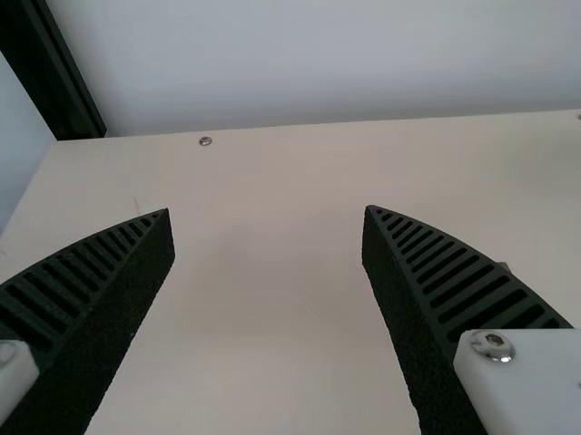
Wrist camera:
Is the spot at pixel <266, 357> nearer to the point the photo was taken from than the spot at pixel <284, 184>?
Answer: yes
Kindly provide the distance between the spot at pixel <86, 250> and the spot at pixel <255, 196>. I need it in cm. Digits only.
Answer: 23.8
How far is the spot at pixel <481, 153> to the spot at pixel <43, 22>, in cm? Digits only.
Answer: 45.2
